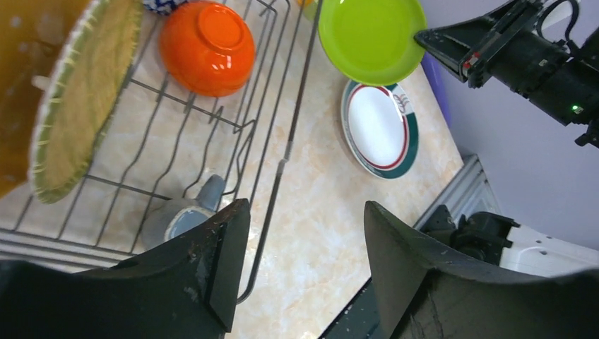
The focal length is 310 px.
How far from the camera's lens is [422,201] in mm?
611

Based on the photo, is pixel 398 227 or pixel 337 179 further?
pixel 337 179

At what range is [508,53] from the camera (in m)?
0.331

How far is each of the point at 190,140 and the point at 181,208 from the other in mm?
122

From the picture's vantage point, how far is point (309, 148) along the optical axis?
1.534ft

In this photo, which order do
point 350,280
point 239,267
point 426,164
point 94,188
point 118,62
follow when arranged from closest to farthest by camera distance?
point 239,267 < point 118,62 < point 94,188 < point 350,280 < point 426,164

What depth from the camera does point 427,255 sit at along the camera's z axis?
8.2cm

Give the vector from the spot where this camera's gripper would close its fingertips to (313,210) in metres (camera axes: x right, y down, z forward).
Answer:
(0.013, 0.042, 0.304)

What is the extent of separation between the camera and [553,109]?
0.320 meters

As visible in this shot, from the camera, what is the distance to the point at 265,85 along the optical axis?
438mm

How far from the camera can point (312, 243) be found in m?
0.445

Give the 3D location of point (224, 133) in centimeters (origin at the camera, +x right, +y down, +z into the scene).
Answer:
(-10.3, -4.7, 39.2)

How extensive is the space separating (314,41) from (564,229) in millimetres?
715

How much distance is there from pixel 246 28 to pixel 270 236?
25.8 cm

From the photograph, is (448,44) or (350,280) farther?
(350,280)

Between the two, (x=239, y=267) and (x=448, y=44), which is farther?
(x=448, y=44)

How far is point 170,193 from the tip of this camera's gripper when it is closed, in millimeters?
247

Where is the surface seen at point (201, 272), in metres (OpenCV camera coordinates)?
(-0.028, 0.028, 0.084)

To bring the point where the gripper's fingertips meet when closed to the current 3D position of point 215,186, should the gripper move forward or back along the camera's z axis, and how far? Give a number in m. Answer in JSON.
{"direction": "forward", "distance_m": 0.140}

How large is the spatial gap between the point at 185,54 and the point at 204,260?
0.292 m

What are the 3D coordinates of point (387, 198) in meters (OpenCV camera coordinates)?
(0.150, 0.052, 0.552)

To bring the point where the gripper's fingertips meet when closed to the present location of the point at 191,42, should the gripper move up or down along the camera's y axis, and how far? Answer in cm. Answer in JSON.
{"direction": "up", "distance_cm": 15.1}

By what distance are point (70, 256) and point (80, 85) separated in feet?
0.599

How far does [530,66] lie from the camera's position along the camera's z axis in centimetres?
31.9

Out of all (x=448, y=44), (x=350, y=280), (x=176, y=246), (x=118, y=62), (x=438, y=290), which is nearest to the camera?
(x=438, y=290)

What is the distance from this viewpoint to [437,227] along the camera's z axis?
0.605 meters

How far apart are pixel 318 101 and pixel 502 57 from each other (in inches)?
9.95
